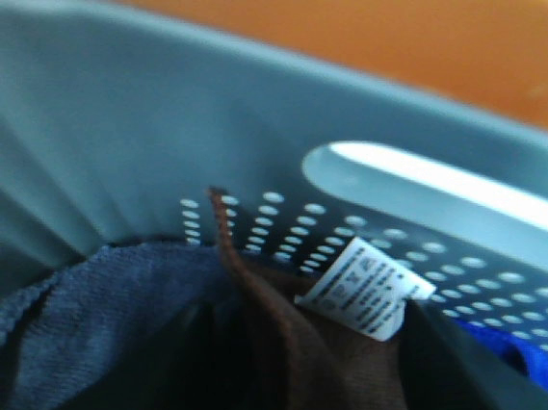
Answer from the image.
- Looking across the image horizontally, which side of the gripper fingers is the grey basket at [117, 126] on?
= left
- Judging by the photo, is the blue-grey cloth at [88, 319] left of the gripper fingertips or right of them?
= left
- If the robot picked up the grey basket at [117, 126], which way would it have to carry it in the image to reach the blue-grey cloth at [88, 319], down or up?
= down
